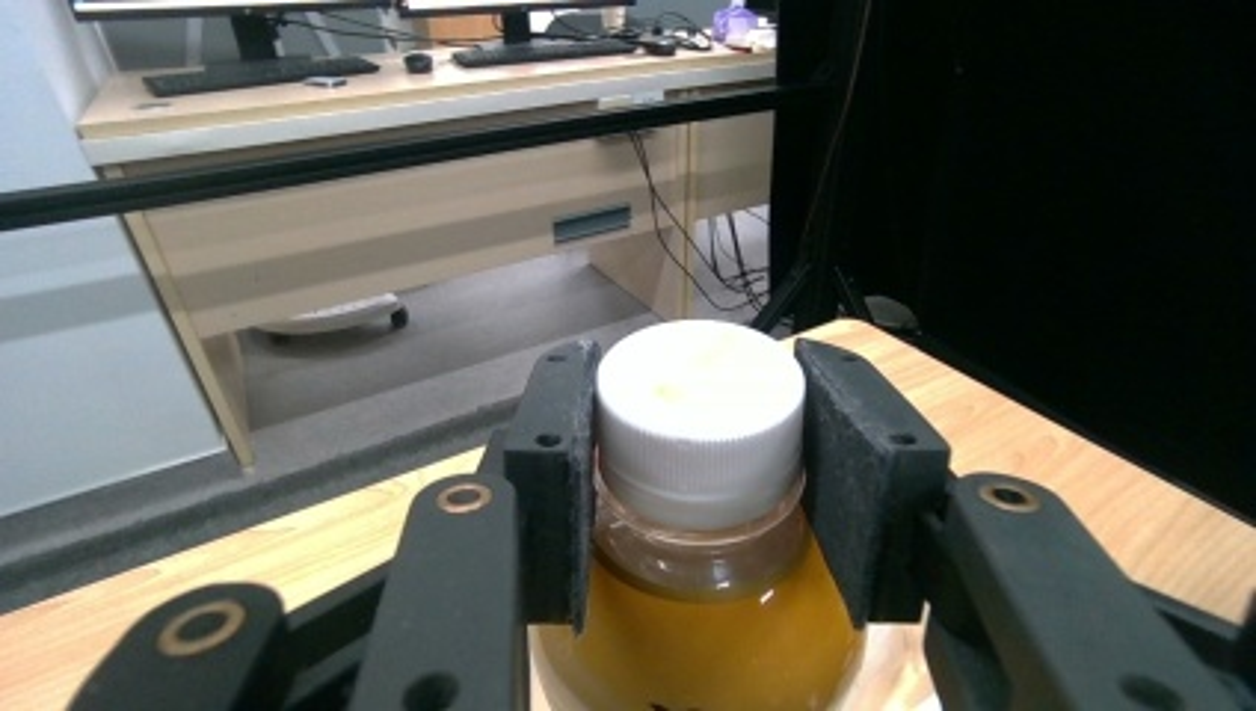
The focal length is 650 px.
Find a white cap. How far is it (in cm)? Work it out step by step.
Position in the image: (676, 481)
Opposite edges: (599, 425), (801, 425)
Span in pixels = 801 - 599 = 202 px
Physical span ≈ 2.6 cm
Depth = focal length · physical span / span in pixels = 650 · 2.6 / 202 = 8.4 cm
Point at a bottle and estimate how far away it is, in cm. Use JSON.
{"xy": [718, 632], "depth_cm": 8.2}
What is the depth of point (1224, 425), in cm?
113.8
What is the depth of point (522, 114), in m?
1.365
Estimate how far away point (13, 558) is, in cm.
121.4
